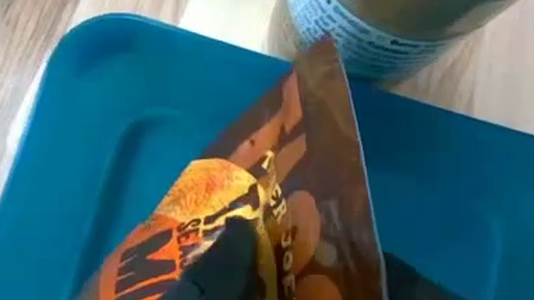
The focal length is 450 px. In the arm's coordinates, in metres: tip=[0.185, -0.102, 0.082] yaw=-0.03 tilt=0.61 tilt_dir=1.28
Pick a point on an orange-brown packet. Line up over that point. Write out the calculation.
Orange-brown packet: pixel (267, 243)
Where the gripper would land: (283, 241)
Offset right in the picture: about -0.007 m
Offset up in the picture: about -0.001 m
Picture right, in the arm's axes = (cos(yaw), sin(yaw)) = (cos(-0.03), sin(-0.03)) = (1.000, -0.030)
Picture up, in the arm's axes = (-sin(yaw), cos(yaw)) = (0.030, 1.000)
Move = offset right * picture right + offset up * picture up = -0.007 * (1.000, -0.030) + (-0.001) * (0.030, 1.000) = (-0.007, -0.001) m
Target = tip + move = (0.185, -0.102) + (-0.007, -0.001) = (0.178, -0.103) m
Distance to move = sqrt((-0.007)^2 + (-0.001)^2) = 0.007 m
Lined up before the move (within 0.02 m)? 0.007 < 0.02, so yes
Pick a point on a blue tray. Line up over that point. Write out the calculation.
Blue tray: pixel (517, 228)
Where the gripper would land: (283, 241)
Offset right in the picture: about 0.123 m
Offset up in the picture: about 0.011 m
Picture right, in the arm's axes = (cos(yaw), sin(yaw)) = (cos(-0.03), sin(-0.03)) = (1.000, -0.030)
Picture up, in the arm's axes = (-sin(yaw), cos(yaw)) = (0.030, 1.000)
Move = offset right * picture right + offset up * picture up = 0.123 * (1.000, -0.030) + 0.011 * (0.030, 1.000) = (0.123, 0.007) m
Target = tip + move = (0.185, -0.102) + (0.123, 0.007) = (0.308, -0.095) m
Distance to move = sqrt(0.123^2 + 0.007^2) = 0.123 m
Lined up before the move (within 0.02 m)? 0.123 >= 0.02, so no
